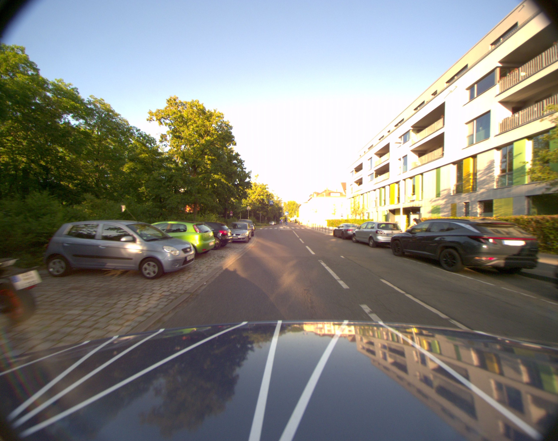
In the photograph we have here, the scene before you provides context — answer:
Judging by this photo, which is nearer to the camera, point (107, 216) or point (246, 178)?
point (107, 216)

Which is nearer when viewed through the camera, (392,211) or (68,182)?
(68,182)

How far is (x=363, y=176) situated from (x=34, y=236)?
4026 centimetres

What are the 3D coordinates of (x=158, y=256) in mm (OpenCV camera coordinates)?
(-3118, 860, 5042)

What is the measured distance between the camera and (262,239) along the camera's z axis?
17.9 m

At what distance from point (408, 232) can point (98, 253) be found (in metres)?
10.3

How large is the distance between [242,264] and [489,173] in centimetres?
1919

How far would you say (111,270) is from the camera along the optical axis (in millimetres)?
4976

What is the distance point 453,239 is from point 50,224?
12523 mm

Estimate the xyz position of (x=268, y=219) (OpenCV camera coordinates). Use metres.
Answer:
(-4.52, -1.04, 76.64)

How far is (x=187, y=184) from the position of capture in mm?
14987

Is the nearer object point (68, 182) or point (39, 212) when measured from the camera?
point (39, 212)

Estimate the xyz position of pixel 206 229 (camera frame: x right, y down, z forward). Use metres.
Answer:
(-3.22, 0.31, 8.59)

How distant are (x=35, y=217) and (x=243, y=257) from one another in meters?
7.28

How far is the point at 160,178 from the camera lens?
13.3m

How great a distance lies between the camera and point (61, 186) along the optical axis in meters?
18.6

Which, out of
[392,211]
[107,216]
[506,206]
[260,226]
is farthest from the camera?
[260,226]

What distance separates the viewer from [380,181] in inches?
1214

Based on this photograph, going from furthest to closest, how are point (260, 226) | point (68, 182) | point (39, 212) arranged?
1. point (260, 226)
2. point (68, 182)
3. point (39, 212)

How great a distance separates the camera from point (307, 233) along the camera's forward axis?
21773 mm

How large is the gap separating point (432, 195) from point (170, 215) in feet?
79.8

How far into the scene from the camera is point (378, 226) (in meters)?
11.3

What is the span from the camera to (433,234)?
21.9 ft
